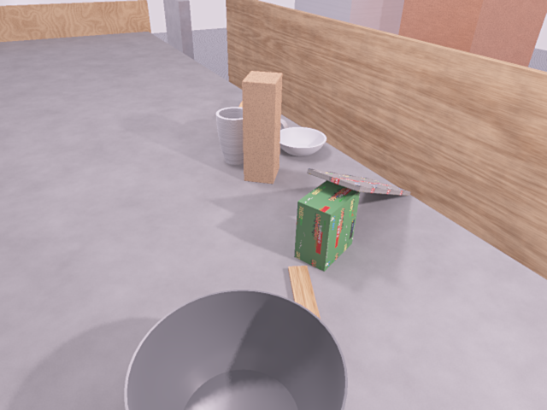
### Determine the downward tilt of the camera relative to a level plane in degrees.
33

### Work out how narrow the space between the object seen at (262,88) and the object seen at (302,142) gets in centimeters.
3

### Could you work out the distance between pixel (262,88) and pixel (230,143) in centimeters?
13

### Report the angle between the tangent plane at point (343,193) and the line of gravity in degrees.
90

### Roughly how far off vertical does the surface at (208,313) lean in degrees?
6

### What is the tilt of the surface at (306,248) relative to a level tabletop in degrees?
90

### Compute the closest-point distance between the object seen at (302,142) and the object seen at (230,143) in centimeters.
5

